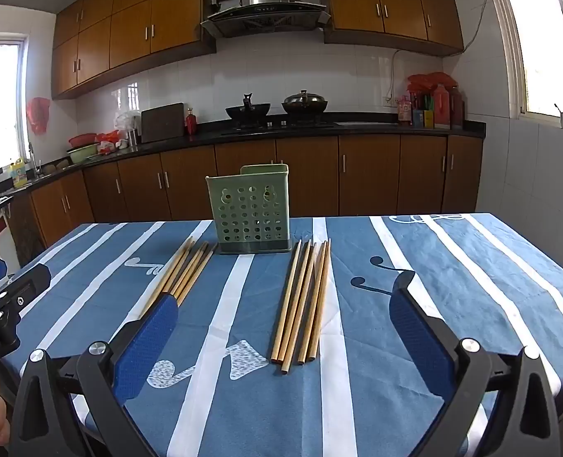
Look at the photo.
- depth of the surface at 329,384: 0.21 metres
- the surface at 256,98 distance from viewpoint: 1.80 metres
- measured depth of the surface at 137,144: 1.86 metres
- camera-to-surface at 435,107 distance: 1.47 metres
- camera depth of the surface at 436,76: 1.49 metres
